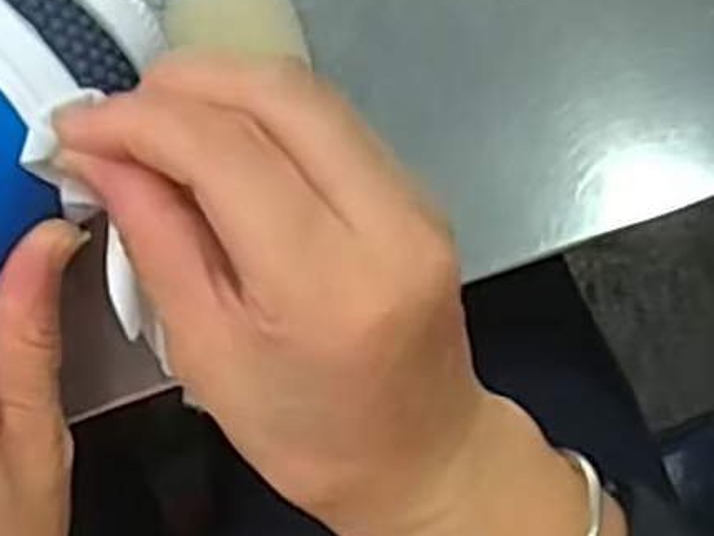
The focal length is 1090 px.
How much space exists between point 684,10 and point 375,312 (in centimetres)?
17.6

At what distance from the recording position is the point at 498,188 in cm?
34.9

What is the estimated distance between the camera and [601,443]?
44.1cm

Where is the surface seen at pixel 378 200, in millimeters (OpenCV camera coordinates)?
(4, -14, 232)

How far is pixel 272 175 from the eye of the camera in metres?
0.227

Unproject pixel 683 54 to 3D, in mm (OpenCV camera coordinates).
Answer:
(100, -66, 344)

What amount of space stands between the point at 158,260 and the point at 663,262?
36.74 inches

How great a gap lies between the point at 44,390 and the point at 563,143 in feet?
0.584

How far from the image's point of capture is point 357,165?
0.765 ft

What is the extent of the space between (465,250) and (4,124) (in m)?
0.157

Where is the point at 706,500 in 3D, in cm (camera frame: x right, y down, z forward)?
(20.4, 13.6, 67.1)

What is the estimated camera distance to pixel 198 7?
31.6 centimetres

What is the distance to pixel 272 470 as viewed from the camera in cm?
25.8

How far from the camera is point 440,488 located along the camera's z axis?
263 mm

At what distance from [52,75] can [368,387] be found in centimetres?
10.4

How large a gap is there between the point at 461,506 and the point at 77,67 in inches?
5.50

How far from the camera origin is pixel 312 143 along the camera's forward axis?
23.2 cm

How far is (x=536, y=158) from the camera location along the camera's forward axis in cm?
34.8
